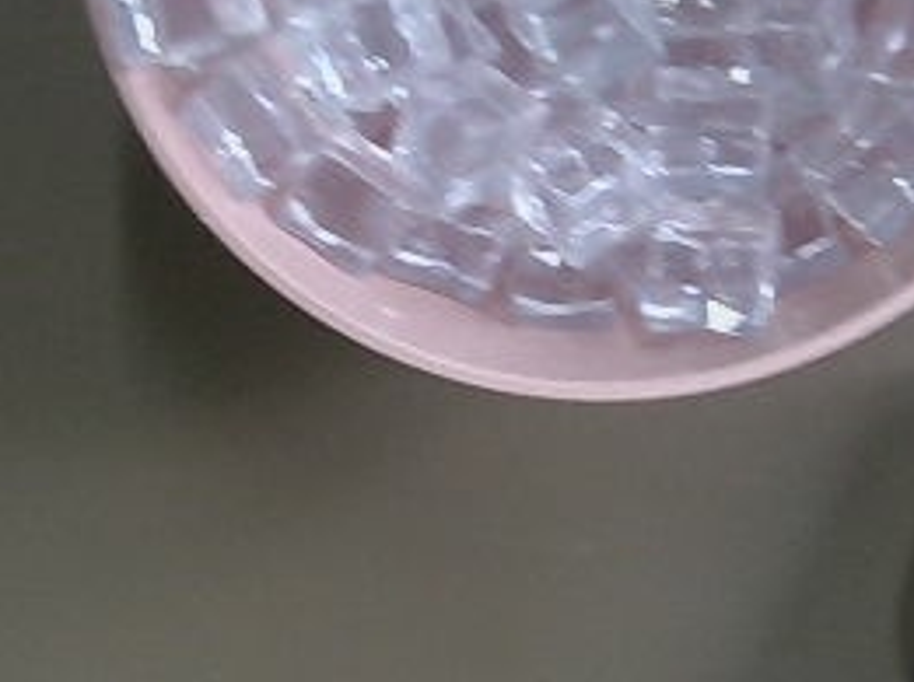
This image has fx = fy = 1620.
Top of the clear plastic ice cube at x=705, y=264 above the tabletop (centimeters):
7
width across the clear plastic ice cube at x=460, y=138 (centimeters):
3
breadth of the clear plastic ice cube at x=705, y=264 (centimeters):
3
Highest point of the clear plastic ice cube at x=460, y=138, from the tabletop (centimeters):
5
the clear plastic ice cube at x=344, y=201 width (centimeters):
3
